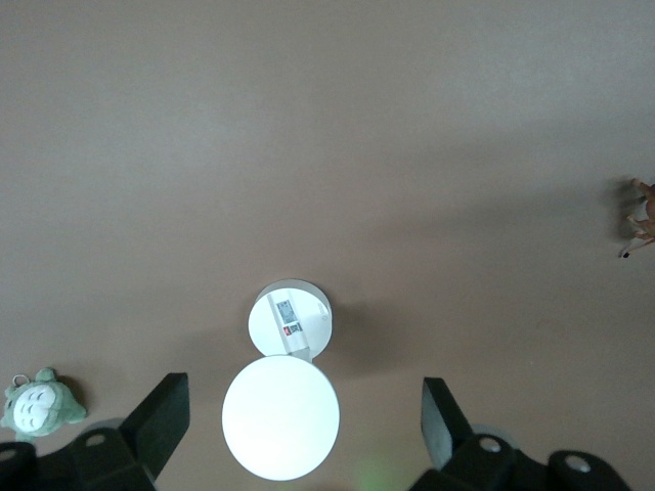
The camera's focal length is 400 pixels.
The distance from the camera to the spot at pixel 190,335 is 597 mm.
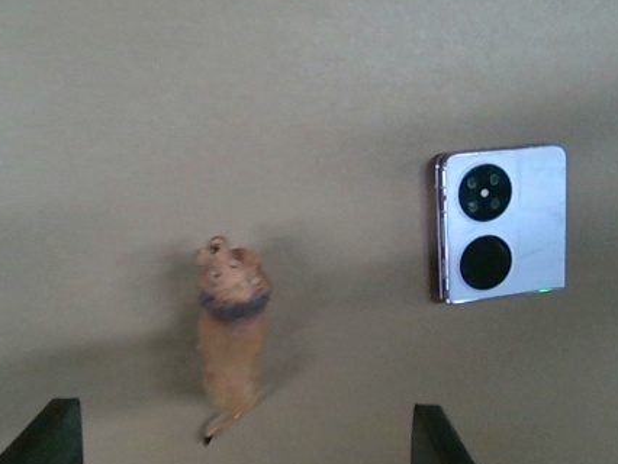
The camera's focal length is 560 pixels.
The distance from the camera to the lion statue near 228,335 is 259 mm.
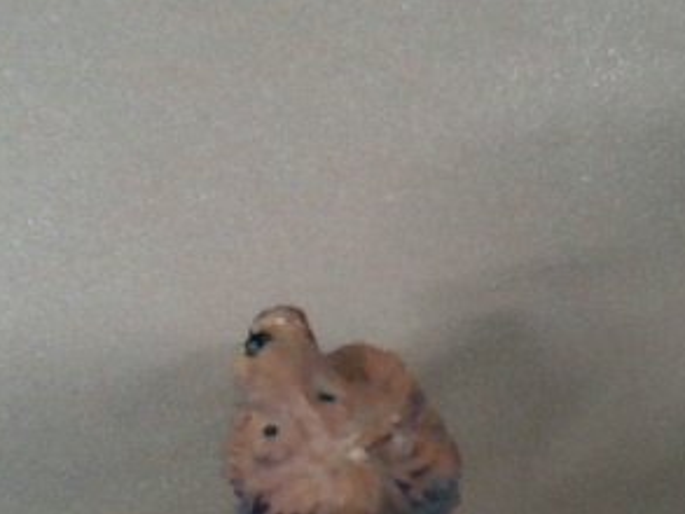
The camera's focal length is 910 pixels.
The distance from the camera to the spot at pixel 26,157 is 179 mm.
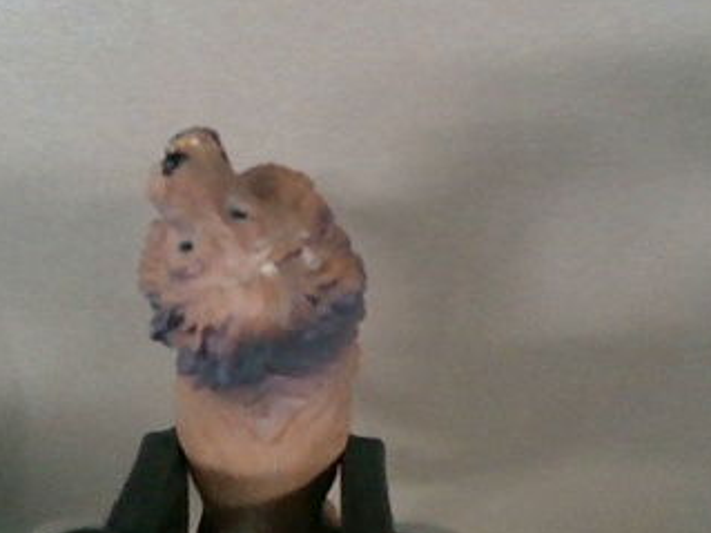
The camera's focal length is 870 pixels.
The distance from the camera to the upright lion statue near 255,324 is 120 mm.
